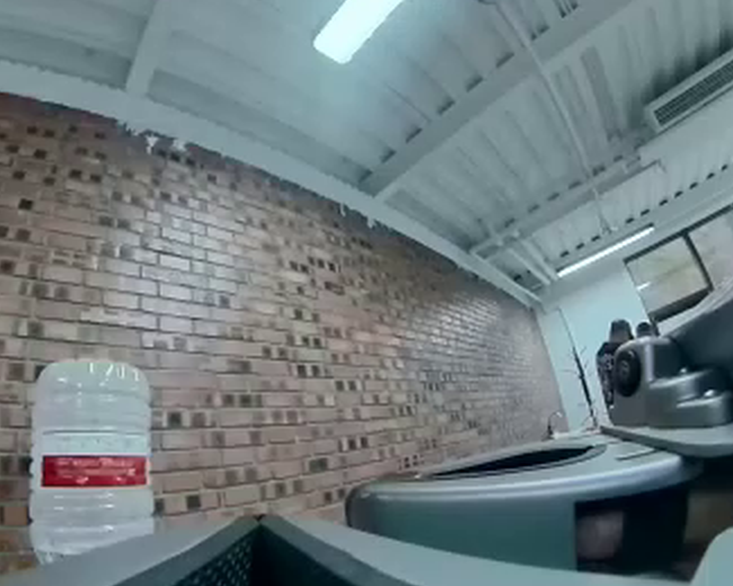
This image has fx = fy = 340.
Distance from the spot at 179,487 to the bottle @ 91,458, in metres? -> 0.400 metres
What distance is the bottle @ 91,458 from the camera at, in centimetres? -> 40.1 centimetres
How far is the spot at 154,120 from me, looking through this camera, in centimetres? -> 136.9 centimetres
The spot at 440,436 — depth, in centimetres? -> 175.3 centimetres
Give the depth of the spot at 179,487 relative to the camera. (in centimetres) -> 71.6 centimetres
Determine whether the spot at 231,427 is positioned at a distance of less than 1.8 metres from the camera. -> yep
